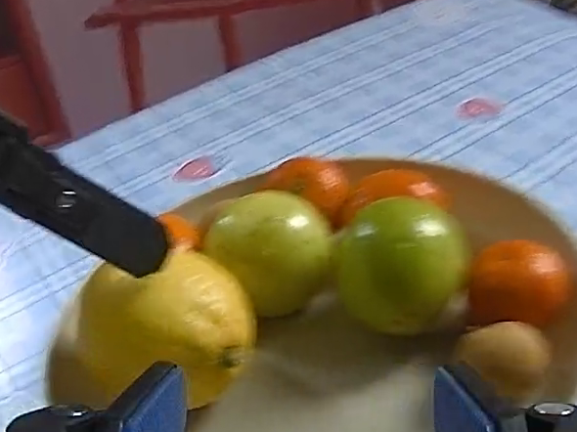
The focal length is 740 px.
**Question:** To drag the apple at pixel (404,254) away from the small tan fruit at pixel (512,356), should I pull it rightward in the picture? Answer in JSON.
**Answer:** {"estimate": "no"}

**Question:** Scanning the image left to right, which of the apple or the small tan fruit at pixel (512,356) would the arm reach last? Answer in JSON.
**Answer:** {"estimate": "the small tan fruit"}

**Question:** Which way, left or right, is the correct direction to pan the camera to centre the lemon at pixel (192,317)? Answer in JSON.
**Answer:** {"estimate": "left"}

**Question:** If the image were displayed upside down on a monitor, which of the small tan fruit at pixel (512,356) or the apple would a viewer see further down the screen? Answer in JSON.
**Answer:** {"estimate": "the apple"}

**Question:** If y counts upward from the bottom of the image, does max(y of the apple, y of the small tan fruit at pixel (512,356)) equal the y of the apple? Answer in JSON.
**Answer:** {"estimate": "yes"}

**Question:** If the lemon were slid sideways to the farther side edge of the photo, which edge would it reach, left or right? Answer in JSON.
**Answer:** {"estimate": "right"}

